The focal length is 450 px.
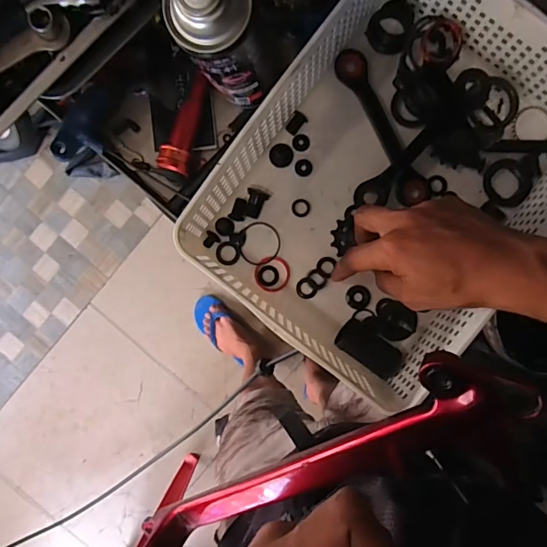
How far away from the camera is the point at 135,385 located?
1371 millimetres

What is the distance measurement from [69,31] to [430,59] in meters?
0.32

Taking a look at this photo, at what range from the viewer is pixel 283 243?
1.430 feet

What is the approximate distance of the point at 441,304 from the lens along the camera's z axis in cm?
33.9

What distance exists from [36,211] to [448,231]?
4.353 feet

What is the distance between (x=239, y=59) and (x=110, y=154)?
0.19 meters

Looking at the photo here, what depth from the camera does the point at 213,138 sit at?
0.46 meters

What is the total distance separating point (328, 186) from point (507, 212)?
6.73 inches

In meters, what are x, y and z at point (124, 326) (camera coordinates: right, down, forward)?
(-0.453, 0.163, 1.359)

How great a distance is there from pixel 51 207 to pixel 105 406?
0.62 metres

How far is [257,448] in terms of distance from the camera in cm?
61.7

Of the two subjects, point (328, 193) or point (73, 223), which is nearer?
point (328, 193)

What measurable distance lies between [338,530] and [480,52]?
424 millimetres

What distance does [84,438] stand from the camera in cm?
136.0

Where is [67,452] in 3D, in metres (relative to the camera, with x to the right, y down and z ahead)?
(-0.631, 0.549, 1.366)

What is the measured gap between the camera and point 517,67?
0.41 metres

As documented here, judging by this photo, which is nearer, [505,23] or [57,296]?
[505,23]

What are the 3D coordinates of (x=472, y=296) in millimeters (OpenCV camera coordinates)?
(143, 17, 320)

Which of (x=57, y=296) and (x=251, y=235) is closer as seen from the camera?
(x=251, y=235)

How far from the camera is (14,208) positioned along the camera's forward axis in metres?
1.35

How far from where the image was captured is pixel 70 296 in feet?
4.44
